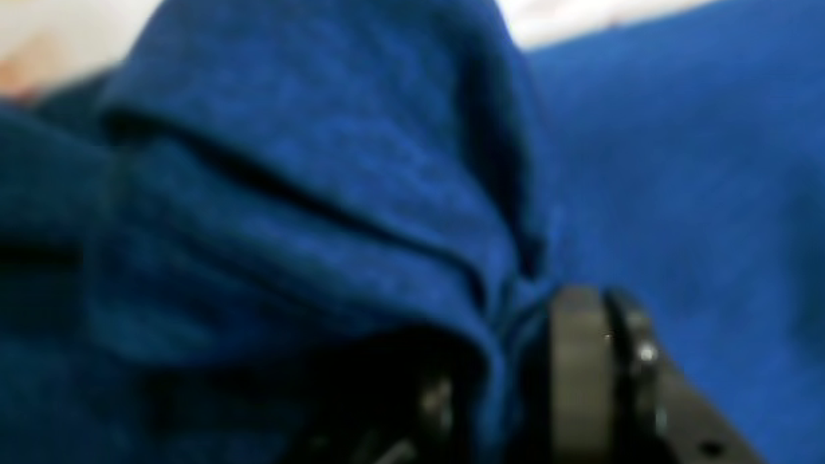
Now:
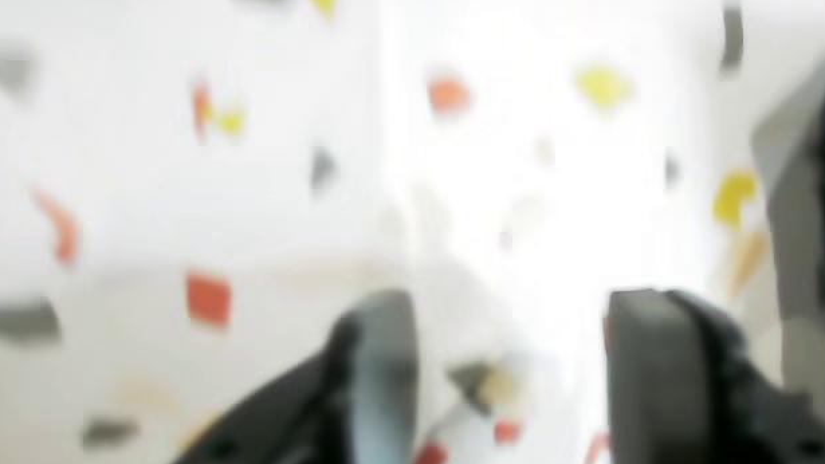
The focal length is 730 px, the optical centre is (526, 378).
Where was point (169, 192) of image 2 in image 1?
out of view
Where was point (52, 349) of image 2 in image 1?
out of view
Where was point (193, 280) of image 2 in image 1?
out of view
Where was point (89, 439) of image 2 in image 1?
out of view
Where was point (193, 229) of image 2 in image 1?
out of view
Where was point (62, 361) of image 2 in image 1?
out of view
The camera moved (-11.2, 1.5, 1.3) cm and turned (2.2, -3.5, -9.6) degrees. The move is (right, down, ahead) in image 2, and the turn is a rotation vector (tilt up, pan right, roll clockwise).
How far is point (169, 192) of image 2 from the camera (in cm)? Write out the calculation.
In image 1: out of view, so can't triangulate
Depth by eye: about 11.6 cm
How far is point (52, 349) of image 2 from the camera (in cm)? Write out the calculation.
In image 1: out of view, so can't triangulate
Depth by eye: about 11.2 cm
